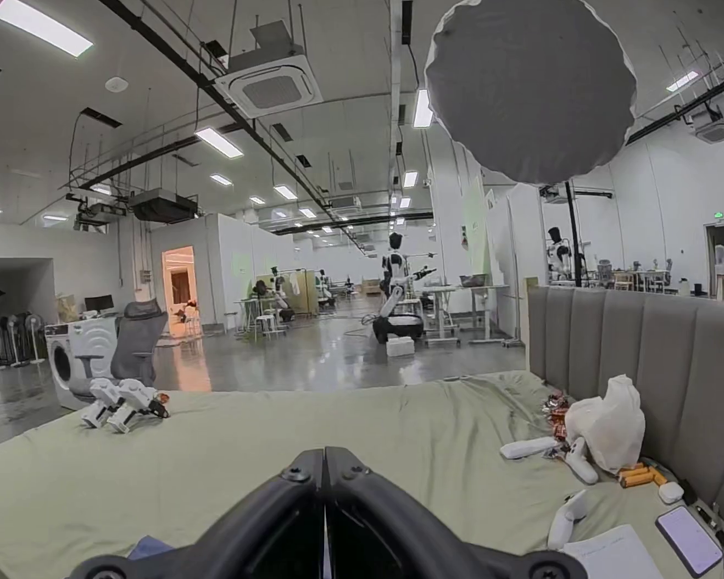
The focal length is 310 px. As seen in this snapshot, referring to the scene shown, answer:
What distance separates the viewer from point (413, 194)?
738.2cm

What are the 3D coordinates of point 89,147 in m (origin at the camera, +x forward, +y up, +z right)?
(5.231, 3.756, -6.563)

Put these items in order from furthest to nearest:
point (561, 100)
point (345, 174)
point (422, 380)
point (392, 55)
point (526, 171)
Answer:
1. point (345, 174)
2. point (392, 55)
3. point (422, 380)
4. point (526, 171)
5. point (561, 100)

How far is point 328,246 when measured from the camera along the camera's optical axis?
771.9 cm

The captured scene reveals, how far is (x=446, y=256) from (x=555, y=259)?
204.8cm

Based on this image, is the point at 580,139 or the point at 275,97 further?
the point at 275,97

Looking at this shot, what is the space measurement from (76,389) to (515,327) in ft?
14.078

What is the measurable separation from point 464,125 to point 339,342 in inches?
157.57

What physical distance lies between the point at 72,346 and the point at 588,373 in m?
3.320

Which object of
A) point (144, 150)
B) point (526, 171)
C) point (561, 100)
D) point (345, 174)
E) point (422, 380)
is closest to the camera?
point (561, 100)

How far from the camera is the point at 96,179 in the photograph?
15.426 feet

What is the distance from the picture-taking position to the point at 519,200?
295.4 centimetres

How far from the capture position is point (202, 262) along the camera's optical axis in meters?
6.779

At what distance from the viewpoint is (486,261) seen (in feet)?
12.586

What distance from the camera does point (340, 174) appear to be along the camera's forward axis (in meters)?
8.109

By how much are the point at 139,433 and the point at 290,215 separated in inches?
295.27

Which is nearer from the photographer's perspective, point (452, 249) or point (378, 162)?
point (452, 249)

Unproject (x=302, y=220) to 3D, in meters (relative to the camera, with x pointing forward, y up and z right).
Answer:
(7.854, 1.794, -1.497)

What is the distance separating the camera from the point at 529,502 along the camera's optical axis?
44.1 cm

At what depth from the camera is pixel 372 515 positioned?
0.213ft

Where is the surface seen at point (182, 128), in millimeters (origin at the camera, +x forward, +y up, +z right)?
(5594, 3671, -3854)

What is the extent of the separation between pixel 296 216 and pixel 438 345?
5.389 metres

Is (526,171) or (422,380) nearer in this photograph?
(526,171)
